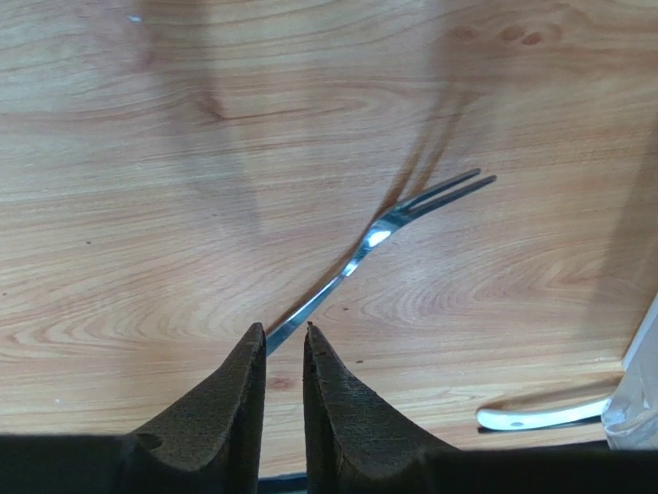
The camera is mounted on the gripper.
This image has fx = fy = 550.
3D distance between the silver fork at (374, 235) and pixel (235, 160):
5 cm
pixel (620, 241) or pixel (583, 368) farther away:
Pixel (583, 368)
proximity winner pixel (235, 160) vs the silver fork at (374, 235):
Pixel (235, 160)
